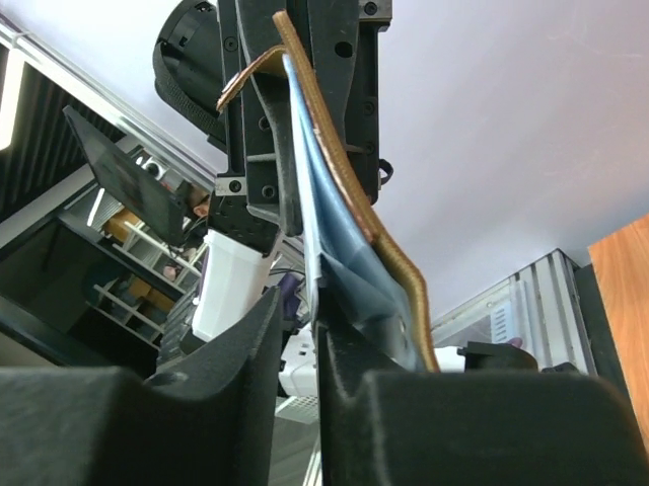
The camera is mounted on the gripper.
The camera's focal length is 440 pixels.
**Question:** What's nearer the camera in this picture, point x=579, y=284 or point x=187, y=302? Tell me briefly.
**Answer:** Point x=579, y=284, I think.

**Question:** Give the depth of point x=397, y=265 relative to the camera. Answer in a sentence.
**Answer:** The depth is 95 mm.

**Question:** Give me the depth of point x=562, y=245. Tell me briefly.
**Answer:** About 661 mm from the camera.

**Question:** i need the depth for point x=627, y=274
Answer in a sentence.
**Answer:** It's 532 mm away.

**Question:** Who's closer to the camera, point x=448, y=249 or point x=80, y=346? Answer in a sentence.
**Answer:** Point x=448, y=249 is nearer the lens.

